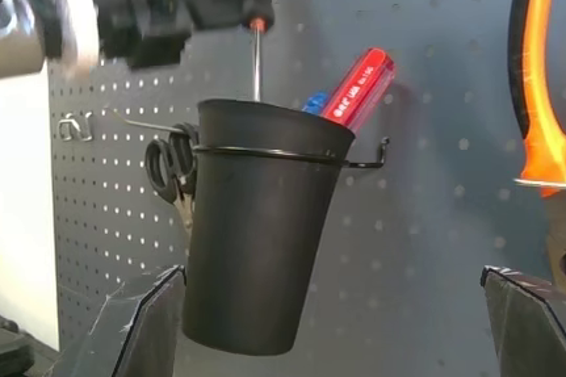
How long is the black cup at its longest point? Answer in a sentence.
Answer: It measures roughly 0.119 m.
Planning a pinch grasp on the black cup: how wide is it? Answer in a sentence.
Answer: It measures about 0.065 m.
